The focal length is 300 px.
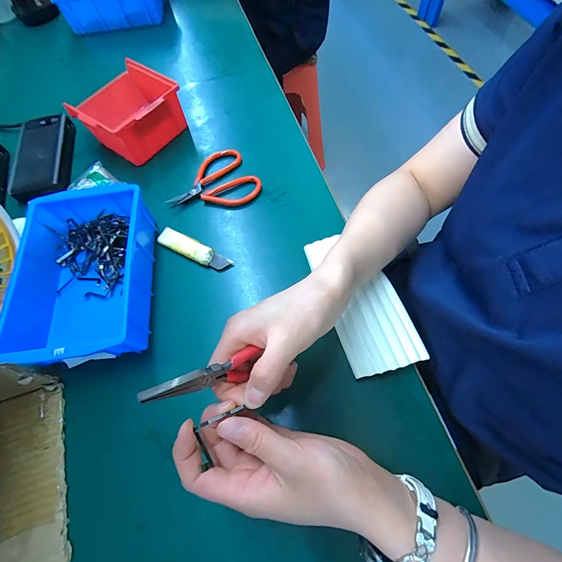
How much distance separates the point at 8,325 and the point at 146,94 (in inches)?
16.13

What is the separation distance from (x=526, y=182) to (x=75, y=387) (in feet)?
1.507

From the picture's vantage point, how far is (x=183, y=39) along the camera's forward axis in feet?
2.016

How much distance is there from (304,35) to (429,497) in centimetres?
114.6

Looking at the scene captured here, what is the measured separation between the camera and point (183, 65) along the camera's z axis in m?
0.573

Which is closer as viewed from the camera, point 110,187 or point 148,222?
point 110,187

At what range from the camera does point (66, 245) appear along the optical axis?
0.400 meters

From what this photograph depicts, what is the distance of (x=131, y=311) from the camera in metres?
0.316

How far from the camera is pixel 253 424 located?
211mm

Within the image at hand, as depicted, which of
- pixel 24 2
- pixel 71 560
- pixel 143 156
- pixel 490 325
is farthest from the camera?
pixel 24 2

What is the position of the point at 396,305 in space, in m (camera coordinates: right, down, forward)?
(0.127, 0.027, 0.333)

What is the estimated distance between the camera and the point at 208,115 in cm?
51.1

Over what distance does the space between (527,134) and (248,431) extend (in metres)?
0.298

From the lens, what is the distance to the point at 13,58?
678 mm

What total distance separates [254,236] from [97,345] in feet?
0.706

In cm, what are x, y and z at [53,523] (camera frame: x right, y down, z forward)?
(-20.7, 22.1, 27.8)

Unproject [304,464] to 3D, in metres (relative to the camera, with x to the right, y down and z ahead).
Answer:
(0.015, 0.118, 0.196)

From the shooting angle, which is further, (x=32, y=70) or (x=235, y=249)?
(x=32, y=70)

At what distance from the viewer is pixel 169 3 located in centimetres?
65.5

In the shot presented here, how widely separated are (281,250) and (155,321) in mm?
177

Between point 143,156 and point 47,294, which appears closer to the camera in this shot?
point 47,294

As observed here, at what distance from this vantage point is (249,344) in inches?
9.11

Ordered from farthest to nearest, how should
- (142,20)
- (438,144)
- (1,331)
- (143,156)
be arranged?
(142,20) > (143,156) > (438,144) > (1,331)
